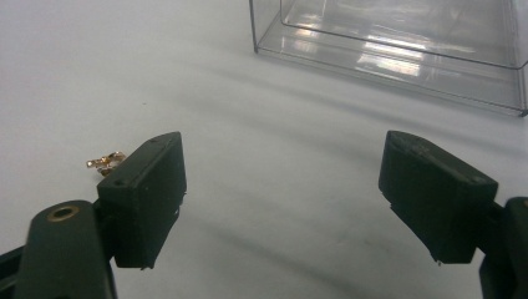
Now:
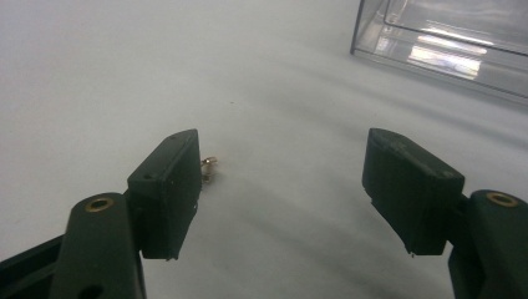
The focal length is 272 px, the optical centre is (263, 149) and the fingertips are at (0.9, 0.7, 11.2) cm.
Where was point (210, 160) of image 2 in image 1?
[116, 155]
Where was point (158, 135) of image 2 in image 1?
[72, 138]
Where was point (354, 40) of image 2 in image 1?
[255, 39]
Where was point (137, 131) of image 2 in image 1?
[51, 137]
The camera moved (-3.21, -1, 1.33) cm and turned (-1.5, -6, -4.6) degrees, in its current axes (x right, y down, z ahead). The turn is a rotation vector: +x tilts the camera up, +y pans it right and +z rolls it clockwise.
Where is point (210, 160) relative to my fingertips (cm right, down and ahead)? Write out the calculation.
In image 1: (116, 155)
Lens distortion: small
With the camera's turn undone = (116, 155) rotated by (1.5, 6, 4.6) degrees = (151, 138)
Disparity in x = 151 - 210 = -59 px
Pixels from centre = 151 - 263 = -112 px
Depth = (focal length * move right - pixels from centre * move ahead) / disparity = (272 * (-3.21) - (-112) * 1.33) / (-59) = (-873.12 - (-148.96)) / (-59) = -724.16 / (-59) = 12.3 cm
Right of the camera = (x - centre x) * depth / focal length = (210 - 263) * 12.3 / 272 = -2.4 cm
Down from the camera = (y - centre y) * depth / focal length = (160 - 149) * 12.3 / 272 = 0.5 cm
Offset = (right, down, depth) - fingertips = (-2.4, 0.5, 12.3) - (0.9, 0.7, 11.2) = (-3.3, -0.2, 1.1) cm
Between the fingers? maybe
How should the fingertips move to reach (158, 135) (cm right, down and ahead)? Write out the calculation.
In image 1: (72, 138)
Lens distortion: small
With the camera's turn undone = (72, 138) rotated by (1.5, 6, 4.6) degrees = (113, 119)
Disparity in x = 113 - 158 = -45 px
Pixels from centre = 113 - 263 = -150 px
Depth = (focal length * move right - pixels from centre * move ahead) / disparity = (272 * (-3.21) - (-150) * 1.33) / (-45) = (-873.12 - (-199.5)) / (-45) = -673.62 / (-45) = 15.0 cm
Right of the camera = (x - centre x) * depth / focal length = (158 - 263) * 15.0 / 272 = -5.8 cm
Down from the camera = (y - centre y) * depth / focal length = (135 - 149) * 15.0 / 272 = -0.8 cm
Offset = (right, down, depth) - fingertips = (-5.8, -0.8, 15.0) - (0.9, 0.7, 11.2) = (-6.7, -1.5, 3.8) cm
Between the fingers? no
